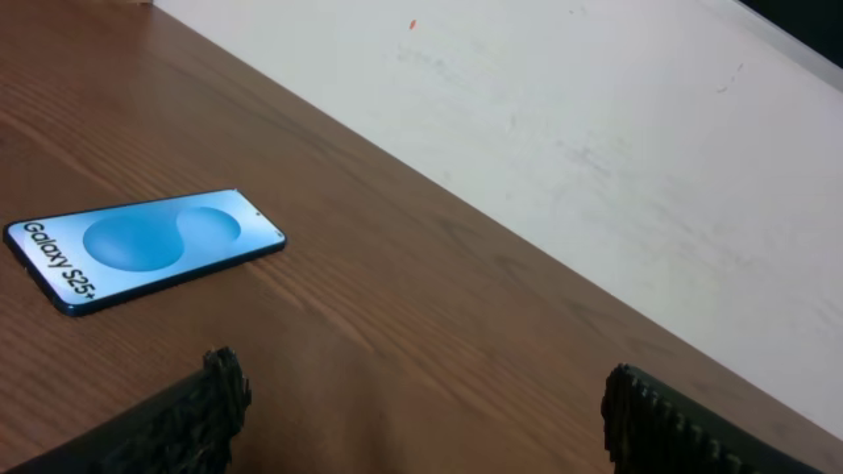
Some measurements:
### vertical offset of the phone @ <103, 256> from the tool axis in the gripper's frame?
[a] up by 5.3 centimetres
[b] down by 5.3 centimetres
b

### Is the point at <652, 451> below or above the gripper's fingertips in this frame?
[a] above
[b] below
b

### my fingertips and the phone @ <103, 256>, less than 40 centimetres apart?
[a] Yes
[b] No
a

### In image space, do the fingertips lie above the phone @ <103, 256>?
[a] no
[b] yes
a

